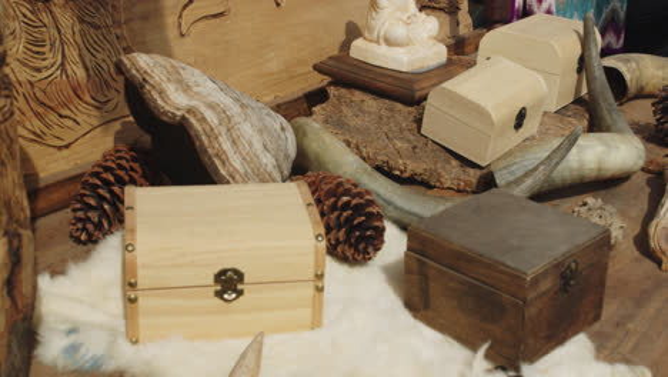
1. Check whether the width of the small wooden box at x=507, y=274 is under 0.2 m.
yep
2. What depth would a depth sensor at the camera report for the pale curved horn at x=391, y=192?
approximately 0.983 m
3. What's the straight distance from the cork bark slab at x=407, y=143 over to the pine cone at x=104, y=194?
approximately 0.323 m
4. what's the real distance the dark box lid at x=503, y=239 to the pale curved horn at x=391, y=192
approximately 0.187 m
